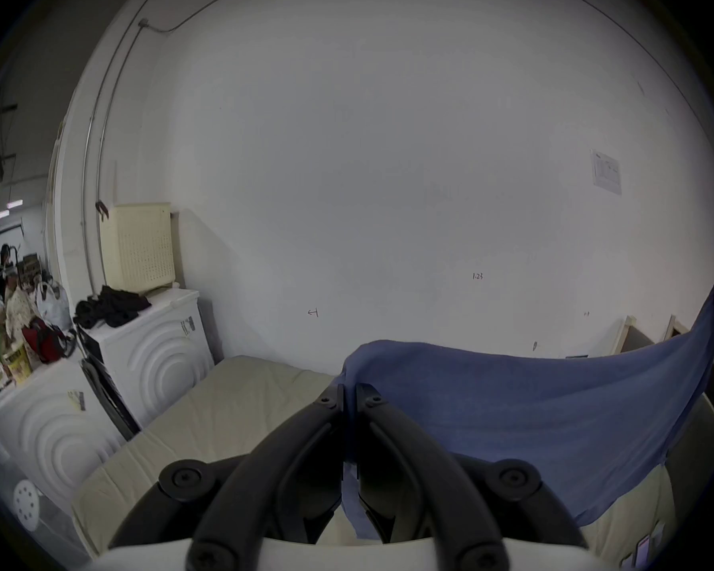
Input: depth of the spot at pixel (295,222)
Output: 852 millimetres
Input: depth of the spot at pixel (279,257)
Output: 909 millimetres
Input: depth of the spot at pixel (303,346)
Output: 1003 millimetres
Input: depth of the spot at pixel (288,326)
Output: 993 millimetres
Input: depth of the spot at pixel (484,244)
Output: 718 millimetres
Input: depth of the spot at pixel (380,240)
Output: 800 millimetres
